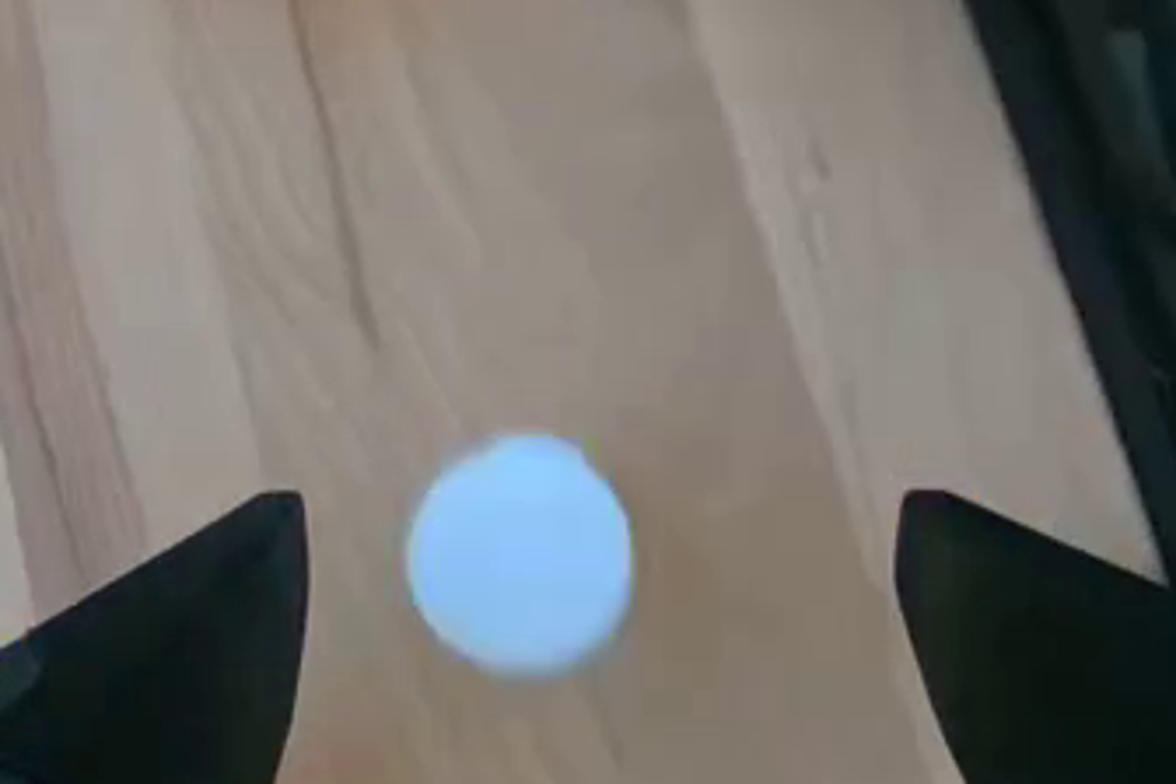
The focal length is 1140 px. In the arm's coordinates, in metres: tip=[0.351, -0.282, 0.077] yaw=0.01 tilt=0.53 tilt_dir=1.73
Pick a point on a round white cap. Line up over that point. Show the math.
Round white cap: at (516, 554)
Going straight down, the gripper lands at: (612, 549)
Error right in the image ≈ -0.012 m
Error up in the image ≈ -0.001 m
Image right, in the arm's axes = (cos(yaw), sin(yaw)) = (cos(0.01), sin(0.01)) = (1.000, 0.010)
Image up, in the arm's axes = (-sin(yaw), cos(yaw)) = (-0.010, 1.000)
Move = error right × image right + error up × image up = -0.012 × (1.000, 0.010) + (-0.001) × (-0.010, 1.000) = (-0.012, -0.001) m
Target = tip + move = (0.351, -0.282) + (-0.012, -0.001) = (0.339, -0.283) m
Length of the move = √((-0.012)² + (-0.001)²) = 0.012 m
Lined up already (within 0.02 m)? 0.012 < 0.02, so yes
